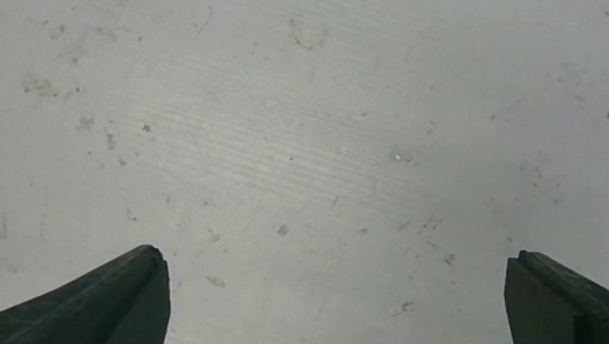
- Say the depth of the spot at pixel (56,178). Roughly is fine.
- 34 cm.
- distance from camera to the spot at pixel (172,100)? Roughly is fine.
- 34 cm.
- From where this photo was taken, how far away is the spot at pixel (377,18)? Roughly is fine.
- 34 cm.
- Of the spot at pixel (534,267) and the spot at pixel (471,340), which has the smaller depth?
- The spot at pixel (534,267).
